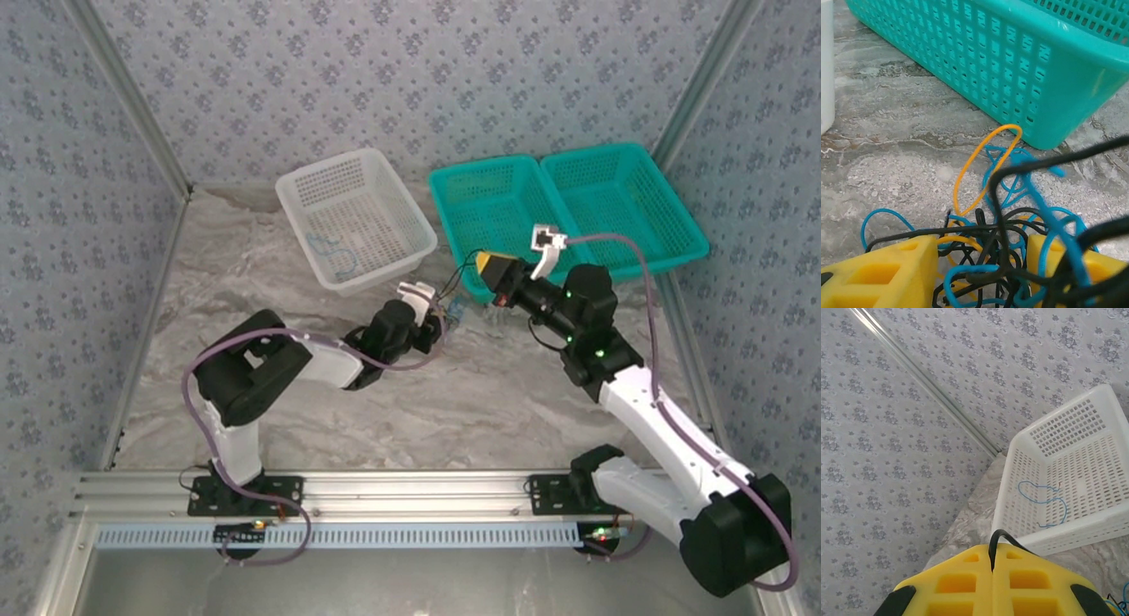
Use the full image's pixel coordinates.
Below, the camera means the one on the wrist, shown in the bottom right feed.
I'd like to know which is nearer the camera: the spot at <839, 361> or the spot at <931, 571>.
spot at <931, 571>

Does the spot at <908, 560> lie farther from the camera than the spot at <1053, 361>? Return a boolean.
true

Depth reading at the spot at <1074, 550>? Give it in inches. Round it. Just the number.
17

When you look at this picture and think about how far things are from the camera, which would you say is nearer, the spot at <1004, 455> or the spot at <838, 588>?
spot at <838, 588>

